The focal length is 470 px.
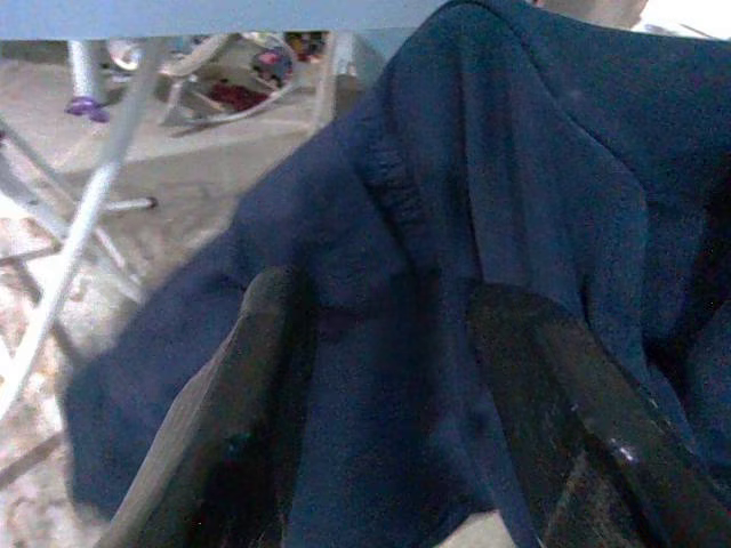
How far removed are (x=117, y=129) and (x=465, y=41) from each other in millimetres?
553

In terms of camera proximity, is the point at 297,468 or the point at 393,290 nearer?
the point at 297,468

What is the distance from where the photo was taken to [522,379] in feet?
0.240

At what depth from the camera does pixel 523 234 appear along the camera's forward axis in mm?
106

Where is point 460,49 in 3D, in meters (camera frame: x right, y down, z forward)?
(0.021, -0.051, 0.105)

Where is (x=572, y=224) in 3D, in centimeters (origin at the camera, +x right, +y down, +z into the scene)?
(4.5, -1.1, 10.2)

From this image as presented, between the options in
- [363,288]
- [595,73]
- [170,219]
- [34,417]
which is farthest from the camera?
[170,219]

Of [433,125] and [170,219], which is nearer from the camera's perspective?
[433,125]

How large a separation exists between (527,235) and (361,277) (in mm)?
42

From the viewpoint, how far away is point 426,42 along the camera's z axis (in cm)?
11.0

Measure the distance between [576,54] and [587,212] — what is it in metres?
0.034

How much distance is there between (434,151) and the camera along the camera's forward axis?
0.372ft

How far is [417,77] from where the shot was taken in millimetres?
111

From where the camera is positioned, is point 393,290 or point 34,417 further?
point 34,417

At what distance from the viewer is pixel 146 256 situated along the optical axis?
0.990m

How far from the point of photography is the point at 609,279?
0.100m

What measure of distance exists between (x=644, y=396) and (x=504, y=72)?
0.248ft

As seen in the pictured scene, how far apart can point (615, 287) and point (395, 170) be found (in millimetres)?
58

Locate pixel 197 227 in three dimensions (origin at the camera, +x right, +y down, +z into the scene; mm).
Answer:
(-403, -105, 1086)

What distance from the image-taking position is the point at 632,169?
0.096m

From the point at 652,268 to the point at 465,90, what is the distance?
0.193 feet

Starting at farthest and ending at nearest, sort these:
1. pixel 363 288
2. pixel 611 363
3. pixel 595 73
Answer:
pixel 363 288 → pixel 595 73 → pixel 611 363

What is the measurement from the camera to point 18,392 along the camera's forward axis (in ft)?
2.133
